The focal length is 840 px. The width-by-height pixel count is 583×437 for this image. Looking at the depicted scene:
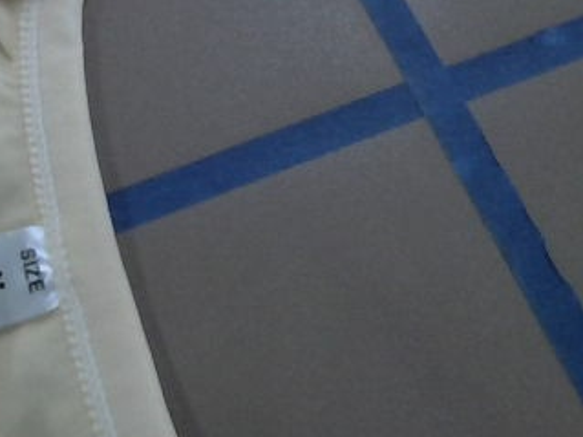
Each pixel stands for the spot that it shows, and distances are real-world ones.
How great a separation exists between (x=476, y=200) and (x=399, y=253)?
2.1 cm

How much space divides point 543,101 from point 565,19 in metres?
0.024

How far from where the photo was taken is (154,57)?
0.204m

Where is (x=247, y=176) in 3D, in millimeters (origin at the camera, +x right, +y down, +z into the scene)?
(-10, -10, 194)

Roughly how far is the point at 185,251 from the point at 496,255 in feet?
0.218

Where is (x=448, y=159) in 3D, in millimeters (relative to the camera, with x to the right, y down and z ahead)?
(35, -13, 196)

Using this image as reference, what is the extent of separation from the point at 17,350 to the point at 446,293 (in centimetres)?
9.1

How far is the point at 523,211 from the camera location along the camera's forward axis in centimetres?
19.2

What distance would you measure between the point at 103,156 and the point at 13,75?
0.031 metres

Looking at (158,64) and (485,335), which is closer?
(485,335)

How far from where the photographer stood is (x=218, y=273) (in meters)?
0.185

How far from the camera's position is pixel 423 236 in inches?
7.45

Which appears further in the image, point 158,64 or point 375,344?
point 158,64

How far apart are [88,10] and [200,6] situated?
29mm

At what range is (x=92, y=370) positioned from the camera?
0.560 ft

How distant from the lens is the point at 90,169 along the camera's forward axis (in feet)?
0.617

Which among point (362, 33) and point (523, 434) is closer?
point (523, 434)

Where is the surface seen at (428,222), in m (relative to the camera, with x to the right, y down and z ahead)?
(0.030, 0.001, 0.191)

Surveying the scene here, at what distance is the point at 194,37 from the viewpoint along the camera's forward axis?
0.206 m

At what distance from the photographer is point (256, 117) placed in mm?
199

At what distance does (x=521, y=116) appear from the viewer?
0.200 meters
